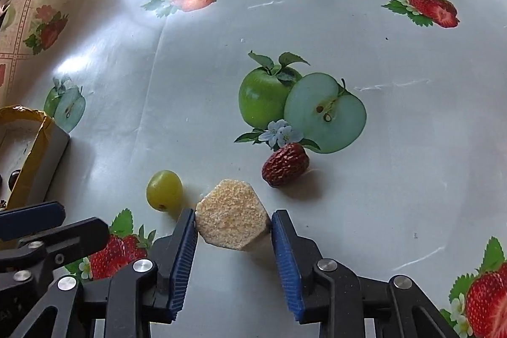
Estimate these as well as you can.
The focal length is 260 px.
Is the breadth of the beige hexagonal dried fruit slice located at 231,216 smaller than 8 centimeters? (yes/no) yes
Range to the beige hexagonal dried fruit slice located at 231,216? roughly 12 centimeters
